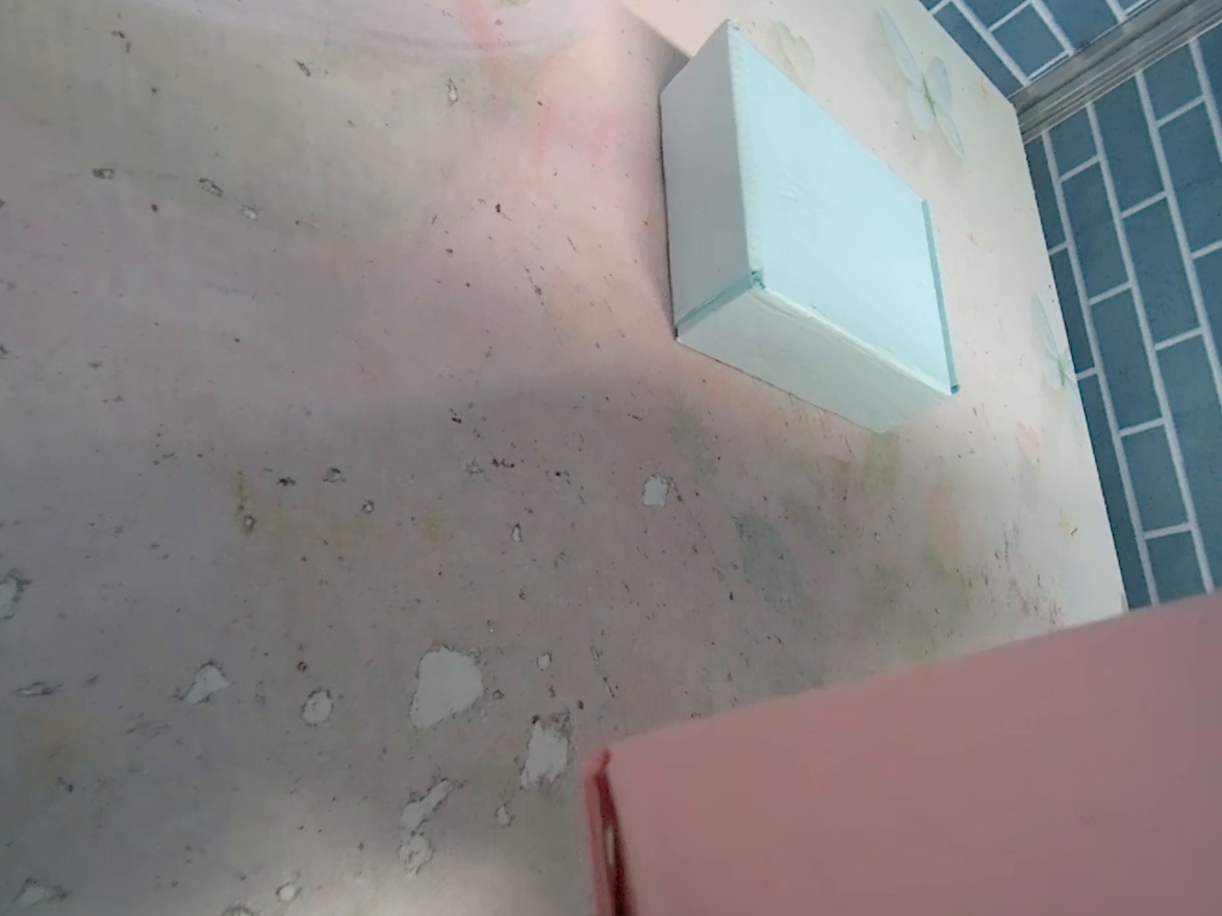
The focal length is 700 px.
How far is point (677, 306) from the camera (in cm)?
27.2
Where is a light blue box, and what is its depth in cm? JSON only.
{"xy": [806, 268], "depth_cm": 26.8}
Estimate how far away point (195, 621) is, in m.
0.15
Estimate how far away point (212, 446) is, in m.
0.16
